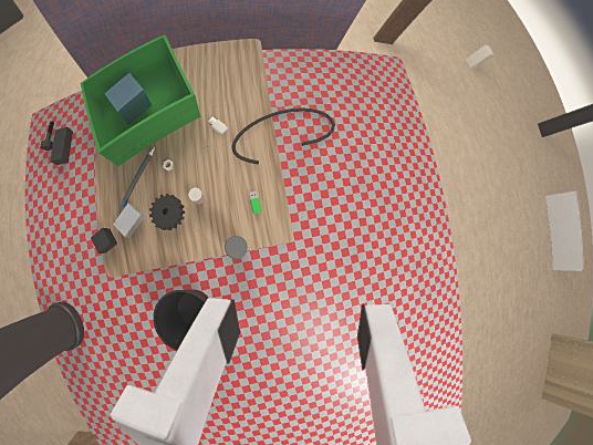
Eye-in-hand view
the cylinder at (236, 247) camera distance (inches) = 13.1
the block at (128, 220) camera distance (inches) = 14.2
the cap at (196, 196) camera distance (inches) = 14.9
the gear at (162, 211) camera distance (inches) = 14.7
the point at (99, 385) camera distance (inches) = 13.1
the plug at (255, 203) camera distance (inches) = 16.5
